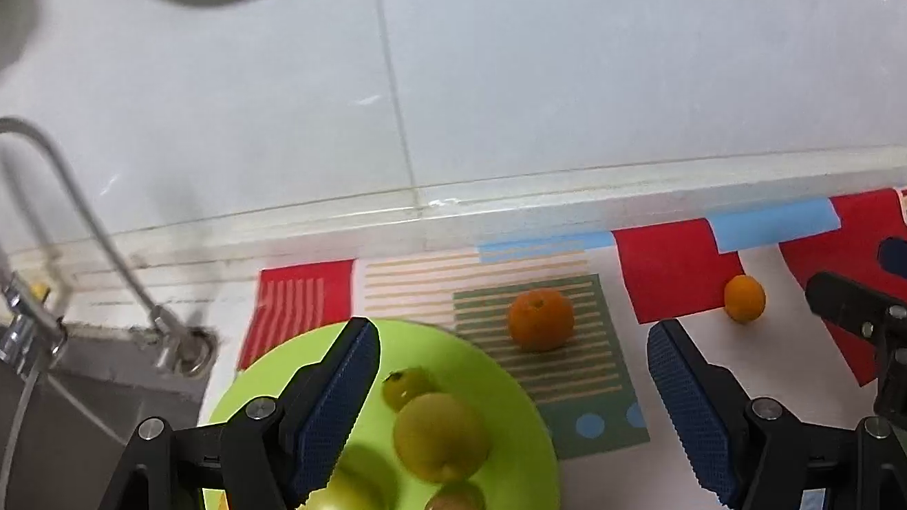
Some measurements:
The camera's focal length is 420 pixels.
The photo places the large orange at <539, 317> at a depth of 25.5 cm.
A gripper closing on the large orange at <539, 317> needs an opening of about 4.2 cm.
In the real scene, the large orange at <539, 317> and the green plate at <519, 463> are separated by 9.1 cm, point to point.
